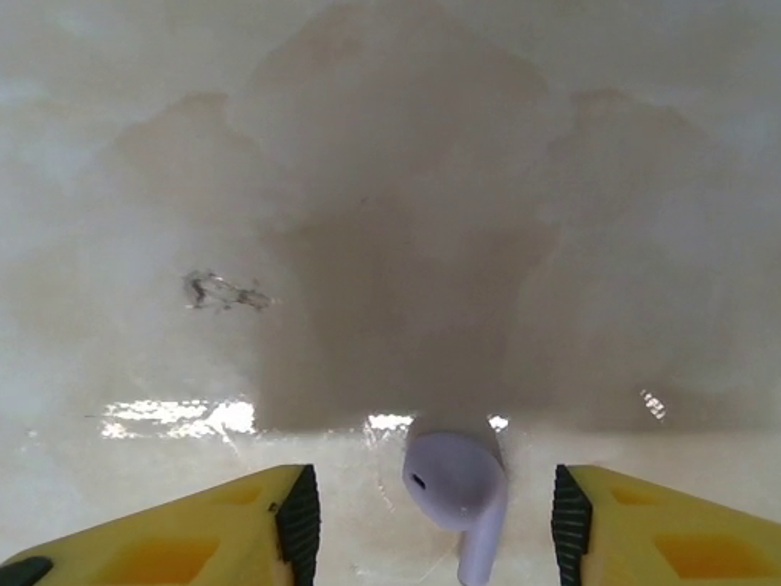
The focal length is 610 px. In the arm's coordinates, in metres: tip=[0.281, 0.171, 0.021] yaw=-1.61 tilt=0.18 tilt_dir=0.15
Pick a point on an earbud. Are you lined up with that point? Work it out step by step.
Earbud: pixel (453, 476)
Where the gripper would land: (439, 466)
Offset right in the picture ≈ 0.002 m
Offset up in the picture ≈ -0.001 m
Picture right, in the arm's axes = (cos(yaw), sin(yaw)) = (cos(-1.61), sin(-1.61)) = (-0.039, -0.999)
Picture up, in the arm's axes = (-sin(yaw), cos(yaw)) = (0.999, -0.039)
Move = offset right * picture right + offset up * picture up = 0.002 * (-0.039, -0.999) + (-0.001) * (0.999, -0.039) = (-0.001, -0.002) m
New position = tip + move = (0.281, 0.171) + (-0.001, -0.002) = (0.280, 0.169) m
Distance to move = sqrt((-0.001)^2 + (-0.002)^2) = 0.002 m
Lined up (within 0.02 m)? 0.002 < 0.02, so yes
